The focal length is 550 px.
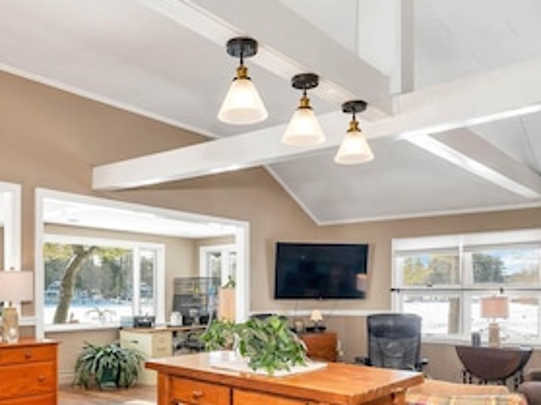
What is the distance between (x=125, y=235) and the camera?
27.1 feet

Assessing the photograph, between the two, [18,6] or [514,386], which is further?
[514,386]

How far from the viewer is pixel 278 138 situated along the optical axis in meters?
3.84

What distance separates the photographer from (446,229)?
21.4ft

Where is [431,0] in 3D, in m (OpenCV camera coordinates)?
(0.92, -1.15, 3.53)

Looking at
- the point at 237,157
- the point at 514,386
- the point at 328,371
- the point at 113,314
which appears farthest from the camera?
the point at 113,314

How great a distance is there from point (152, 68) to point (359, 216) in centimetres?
354

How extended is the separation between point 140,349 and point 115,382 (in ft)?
2.08

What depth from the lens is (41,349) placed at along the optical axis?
3.61m

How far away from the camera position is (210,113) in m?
5.45

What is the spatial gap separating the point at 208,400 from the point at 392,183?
4388mm

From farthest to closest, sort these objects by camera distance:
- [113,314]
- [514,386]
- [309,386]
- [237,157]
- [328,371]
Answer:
[113,314]
[514,386]
[237,157]
[328,371]
[309,386]

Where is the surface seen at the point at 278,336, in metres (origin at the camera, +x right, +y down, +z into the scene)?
(0.03, 0.61, 2.39)

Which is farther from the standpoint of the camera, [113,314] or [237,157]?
[113,314]

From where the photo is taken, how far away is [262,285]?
6442mm

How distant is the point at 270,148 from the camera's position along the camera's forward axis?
151 inches

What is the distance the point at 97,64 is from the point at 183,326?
474cm

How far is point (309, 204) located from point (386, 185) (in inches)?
45.2

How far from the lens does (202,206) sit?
5758mm

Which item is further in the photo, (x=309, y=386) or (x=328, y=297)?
(x=328, y=297)

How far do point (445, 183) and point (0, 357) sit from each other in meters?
4.69

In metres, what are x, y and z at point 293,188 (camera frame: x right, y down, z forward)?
(0.26, -0.13, 6.98)

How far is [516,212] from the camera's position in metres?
6.18
